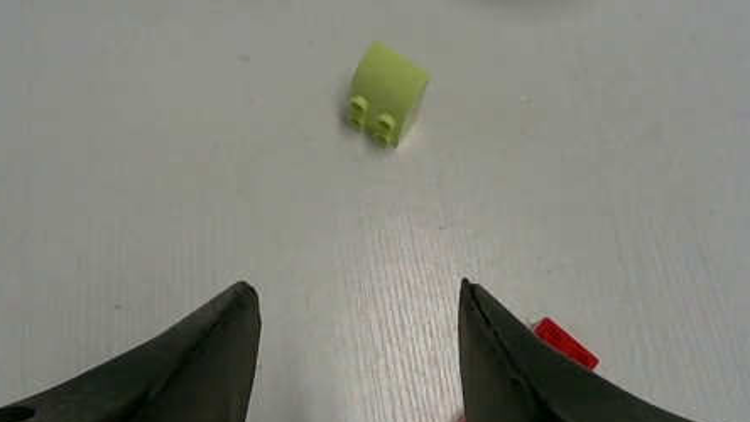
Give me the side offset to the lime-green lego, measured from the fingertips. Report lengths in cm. right 0.8
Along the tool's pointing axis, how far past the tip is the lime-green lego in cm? 16.6
